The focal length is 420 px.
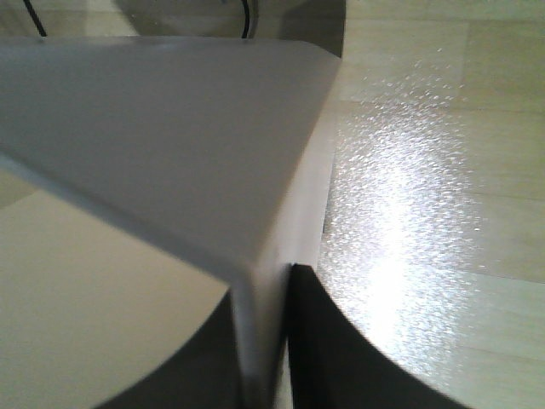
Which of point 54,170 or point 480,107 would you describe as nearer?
point 54,170

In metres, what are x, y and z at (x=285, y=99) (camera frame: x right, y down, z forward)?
(0.003, -0.027, 0.127)

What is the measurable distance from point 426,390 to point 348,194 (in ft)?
2.123

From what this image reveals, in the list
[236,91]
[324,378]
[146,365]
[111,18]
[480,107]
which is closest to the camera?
[324,378]

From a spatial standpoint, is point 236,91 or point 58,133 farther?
point 236,91

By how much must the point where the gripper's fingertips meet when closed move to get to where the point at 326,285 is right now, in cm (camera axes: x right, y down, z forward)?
(8.9, 13.4, 60.8)

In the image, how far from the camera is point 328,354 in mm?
77

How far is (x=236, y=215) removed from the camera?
7.3 centimetres

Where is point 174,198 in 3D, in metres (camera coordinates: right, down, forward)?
(-0.018, 0.001, 0.075)

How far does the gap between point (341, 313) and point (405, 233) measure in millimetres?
629

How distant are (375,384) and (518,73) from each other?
689 millimetres

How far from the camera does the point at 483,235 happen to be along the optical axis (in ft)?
2.166

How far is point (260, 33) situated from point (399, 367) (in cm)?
67.9

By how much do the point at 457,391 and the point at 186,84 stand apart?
0.747 meters

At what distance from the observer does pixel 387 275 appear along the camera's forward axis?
2.301ft

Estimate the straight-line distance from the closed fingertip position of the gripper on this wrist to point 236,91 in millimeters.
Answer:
61

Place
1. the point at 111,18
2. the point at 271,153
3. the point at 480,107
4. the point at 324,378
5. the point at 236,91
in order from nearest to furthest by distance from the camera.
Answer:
the point at 324,378 → the point at 271,153 → the point at 236,91 → the point at 480,107 → the point at 111,18

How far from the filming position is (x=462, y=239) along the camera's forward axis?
66.8 centimetres

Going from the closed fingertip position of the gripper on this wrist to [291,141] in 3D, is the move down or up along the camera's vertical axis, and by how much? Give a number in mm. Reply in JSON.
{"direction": "up", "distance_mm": 42}

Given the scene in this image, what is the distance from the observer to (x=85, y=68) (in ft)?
0.395

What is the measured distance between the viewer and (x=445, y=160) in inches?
26.07

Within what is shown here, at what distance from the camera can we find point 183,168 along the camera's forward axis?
0.084 m

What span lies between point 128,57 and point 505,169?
0.638m

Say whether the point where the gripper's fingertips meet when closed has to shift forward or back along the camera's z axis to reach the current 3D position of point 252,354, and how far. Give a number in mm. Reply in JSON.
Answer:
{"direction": "back", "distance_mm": 43}

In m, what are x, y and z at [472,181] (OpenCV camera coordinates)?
(0.304, -0.012, 0.656)

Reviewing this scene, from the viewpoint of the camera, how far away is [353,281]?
71.6cm

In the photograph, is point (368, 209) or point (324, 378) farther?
point (368, 209)
